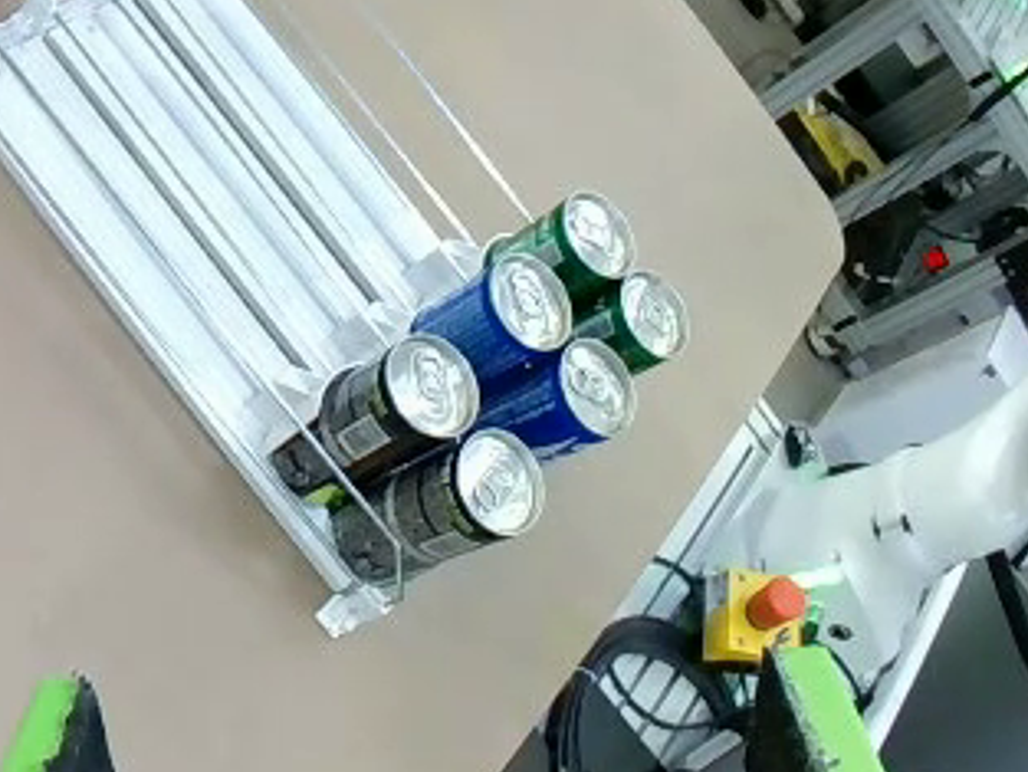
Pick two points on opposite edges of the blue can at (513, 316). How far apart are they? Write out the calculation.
Real span ≈ 6.0 cm
Edges: (463, 352), (560, 284)
Apparent span = √((560 − 463)² + (352 − 284)²) = 118 px
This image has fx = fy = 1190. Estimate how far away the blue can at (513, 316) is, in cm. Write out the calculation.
Distance from the camera = focal length × real span / apparent span = 1190 × 6.0 / 118 = 60.5 cm
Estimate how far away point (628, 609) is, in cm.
94.7
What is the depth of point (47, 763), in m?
0.12
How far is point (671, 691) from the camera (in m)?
0.94
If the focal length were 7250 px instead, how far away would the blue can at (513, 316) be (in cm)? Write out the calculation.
Distance from the camera = focal length × real span / apparent span = 7250 × 6.0 / 118 = 368.6 cm
